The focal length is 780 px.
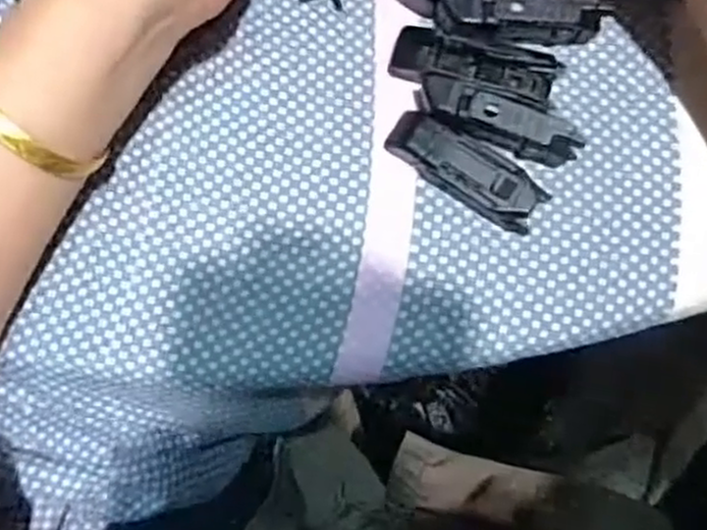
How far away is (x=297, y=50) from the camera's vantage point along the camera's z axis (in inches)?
13.08

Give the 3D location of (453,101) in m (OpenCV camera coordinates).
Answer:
(0.039, -0.063, 0.304)

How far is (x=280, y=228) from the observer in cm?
31.8

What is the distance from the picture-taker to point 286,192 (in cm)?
32.1

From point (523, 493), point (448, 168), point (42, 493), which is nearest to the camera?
point (448, 168)

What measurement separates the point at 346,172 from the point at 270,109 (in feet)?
0.138

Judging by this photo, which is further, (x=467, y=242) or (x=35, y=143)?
(x=467, y=242)

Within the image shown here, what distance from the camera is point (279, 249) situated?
1.038 ft

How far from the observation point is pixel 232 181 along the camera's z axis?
12.69 inches

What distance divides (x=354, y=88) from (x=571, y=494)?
348 millimetres

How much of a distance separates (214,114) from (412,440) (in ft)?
1.114

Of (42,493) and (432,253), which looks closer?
(432,253)

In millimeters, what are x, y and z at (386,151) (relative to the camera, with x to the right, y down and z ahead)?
(13, -46, 320)

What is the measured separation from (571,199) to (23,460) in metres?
0.258

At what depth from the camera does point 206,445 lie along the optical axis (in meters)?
0.376

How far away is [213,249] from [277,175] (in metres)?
0.040

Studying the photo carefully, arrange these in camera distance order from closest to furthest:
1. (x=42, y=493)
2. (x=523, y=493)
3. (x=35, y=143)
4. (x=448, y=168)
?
1. (x=35, y=143)
2. (x=448, y=168)
3. (x=42, y=493)
4. (x=523, y=493)

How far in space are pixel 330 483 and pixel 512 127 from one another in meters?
0.280

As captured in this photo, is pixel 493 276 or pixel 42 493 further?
pixel 42 493

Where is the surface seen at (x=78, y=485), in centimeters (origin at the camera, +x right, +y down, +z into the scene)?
(-12.3, 9.8, 35.0)

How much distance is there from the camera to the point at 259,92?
1.080 ft

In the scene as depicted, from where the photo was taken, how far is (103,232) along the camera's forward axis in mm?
319

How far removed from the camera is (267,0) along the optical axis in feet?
1.103
